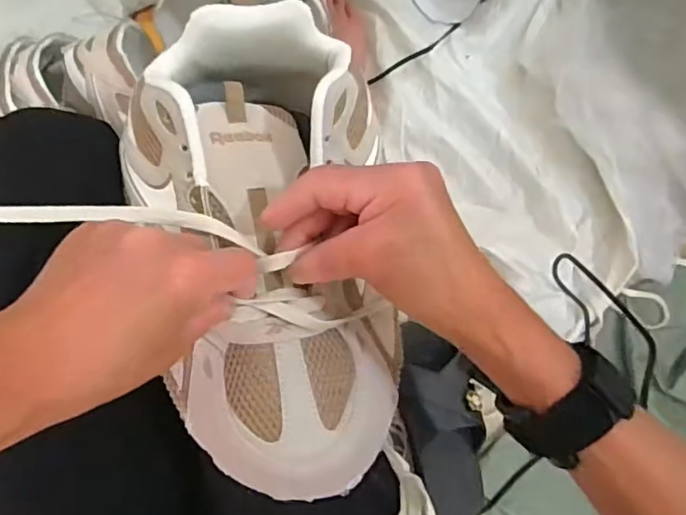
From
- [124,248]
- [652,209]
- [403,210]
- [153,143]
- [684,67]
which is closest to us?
[124,248]

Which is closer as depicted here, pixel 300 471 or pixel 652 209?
pixel 300 471

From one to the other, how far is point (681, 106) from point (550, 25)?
0.592 ft

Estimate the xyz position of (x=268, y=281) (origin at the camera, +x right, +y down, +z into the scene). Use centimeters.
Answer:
(-4.1, 1.3, 29.7)

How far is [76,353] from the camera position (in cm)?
19.8

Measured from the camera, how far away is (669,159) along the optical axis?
0.667 meters

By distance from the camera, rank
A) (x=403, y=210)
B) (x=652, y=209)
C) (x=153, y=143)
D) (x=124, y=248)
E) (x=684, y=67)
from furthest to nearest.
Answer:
(x=652, y=209) → (x=684, y=67) → (x=153, y=143) → (x=403, y=210) → (x=124, y=248)

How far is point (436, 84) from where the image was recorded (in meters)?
0.677

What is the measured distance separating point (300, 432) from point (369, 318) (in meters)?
0.079

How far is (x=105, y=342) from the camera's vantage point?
7.96 inches

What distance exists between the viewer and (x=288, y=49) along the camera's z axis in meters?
0.327

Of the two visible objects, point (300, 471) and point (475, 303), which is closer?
point (475, 303)

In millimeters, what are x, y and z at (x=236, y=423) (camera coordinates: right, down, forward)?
(-56, 85, 285)

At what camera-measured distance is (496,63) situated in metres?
0.723

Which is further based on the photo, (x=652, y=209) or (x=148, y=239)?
(x=652, y=209)

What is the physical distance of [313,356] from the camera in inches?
11.70

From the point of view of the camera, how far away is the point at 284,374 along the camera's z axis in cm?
28.7

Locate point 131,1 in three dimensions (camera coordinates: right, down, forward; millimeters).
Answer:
(-254, -307, 640)

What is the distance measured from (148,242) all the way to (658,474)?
0.765ft

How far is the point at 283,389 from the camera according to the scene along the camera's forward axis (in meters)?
0.285

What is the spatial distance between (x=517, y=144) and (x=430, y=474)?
0.389 m

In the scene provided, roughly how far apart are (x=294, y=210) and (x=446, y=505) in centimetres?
49.6

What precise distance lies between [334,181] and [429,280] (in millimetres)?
61
